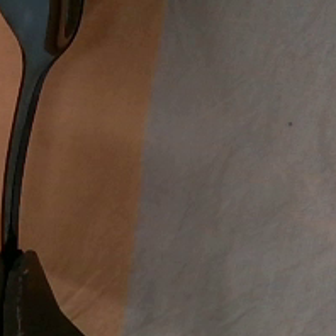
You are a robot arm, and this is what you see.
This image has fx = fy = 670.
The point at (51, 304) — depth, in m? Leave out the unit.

0.105

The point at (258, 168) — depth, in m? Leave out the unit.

0.128

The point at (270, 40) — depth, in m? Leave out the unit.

0.119

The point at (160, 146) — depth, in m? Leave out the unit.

0.133

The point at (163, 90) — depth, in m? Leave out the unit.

0.130

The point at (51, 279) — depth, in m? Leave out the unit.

0.150

